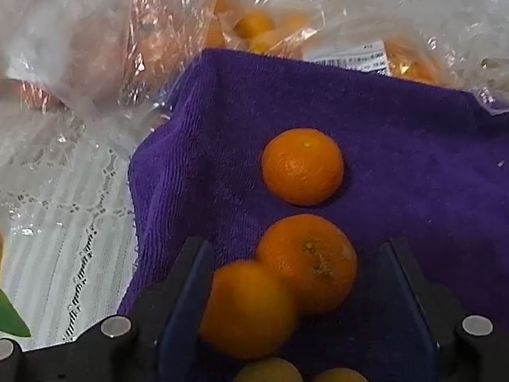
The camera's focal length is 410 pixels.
(1) Once the photo is flipped left to right, which side of the frame holds the purple towel at x=478, y=190, right or left?
Solution: Left.
(2) If the purple towel at x=478, y=190 gets towed away from the middle of the image, which side goes last, right or left?
Solution: Left.
